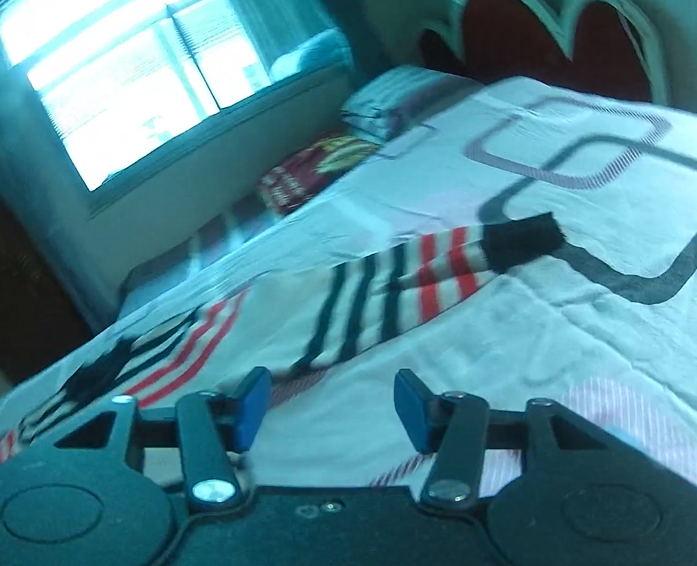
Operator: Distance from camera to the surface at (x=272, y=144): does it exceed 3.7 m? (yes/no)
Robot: No
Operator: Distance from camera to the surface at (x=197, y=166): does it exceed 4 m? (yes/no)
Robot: No
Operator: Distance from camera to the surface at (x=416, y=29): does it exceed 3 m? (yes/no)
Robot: No
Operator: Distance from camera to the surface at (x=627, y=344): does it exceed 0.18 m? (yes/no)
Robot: Yes
